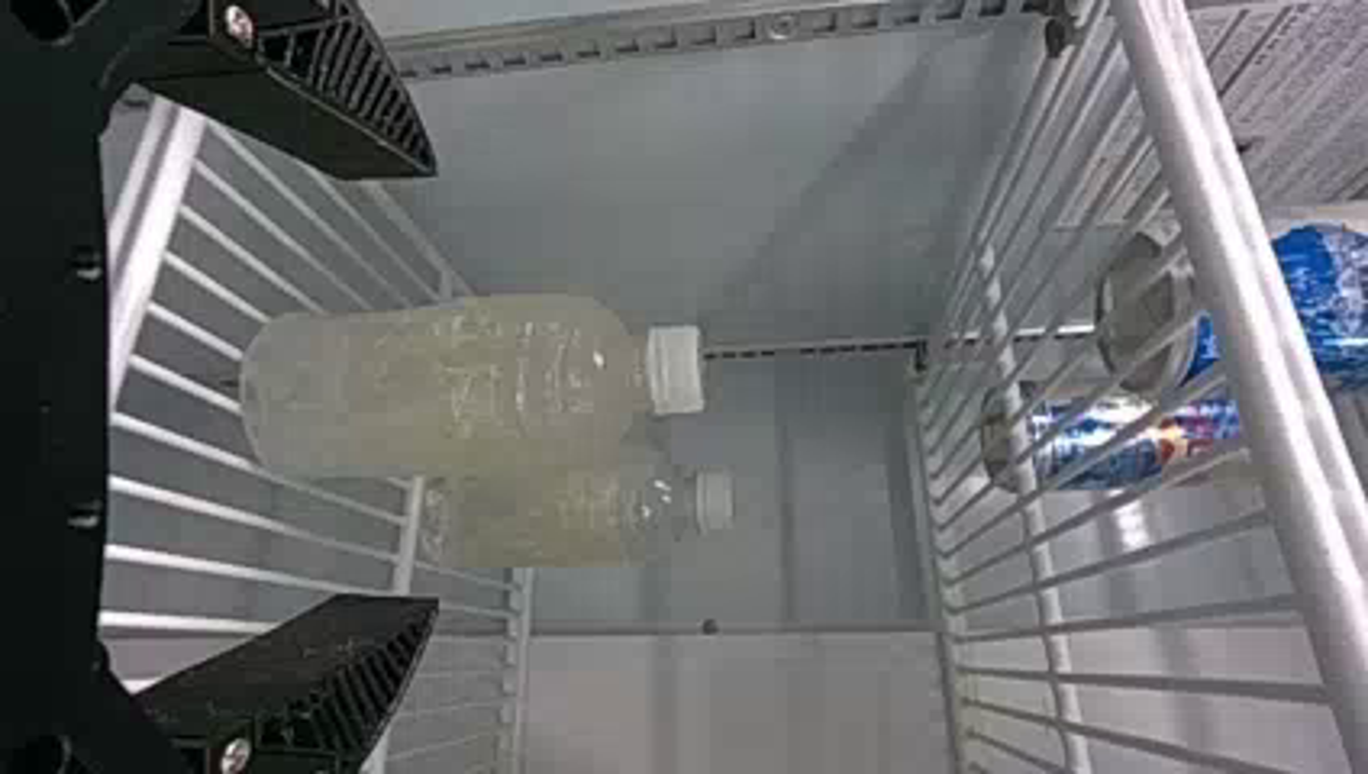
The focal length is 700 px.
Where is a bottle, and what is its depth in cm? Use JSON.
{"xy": [495, 382], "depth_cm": 22.0}
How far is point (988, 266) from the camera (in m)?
0.334
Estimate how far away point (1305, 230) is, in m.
0.179
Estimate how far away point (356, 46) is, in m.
0.142
